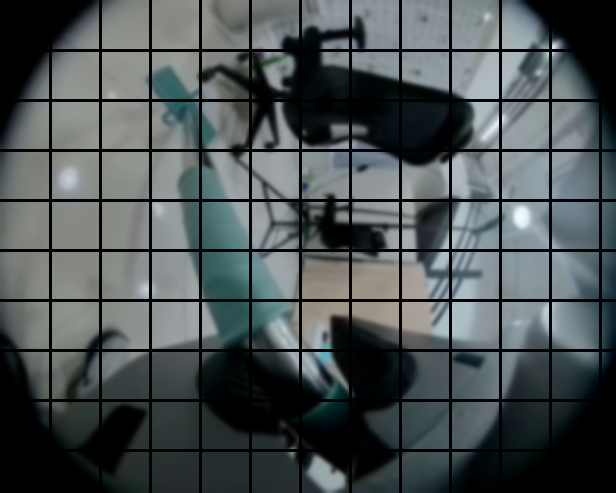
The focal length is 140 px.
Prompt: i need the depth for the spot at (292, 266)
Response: 63.7 inches

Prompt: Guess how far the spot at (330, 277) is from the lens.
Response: 73.3 inches

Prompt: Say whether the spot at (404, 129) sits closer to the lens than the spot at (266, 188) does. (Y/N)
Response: Y

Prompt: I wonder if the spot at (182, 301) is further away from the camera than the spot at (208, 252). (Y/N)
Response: Y

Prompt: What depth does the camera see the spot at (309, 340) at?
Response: 30.1 inches

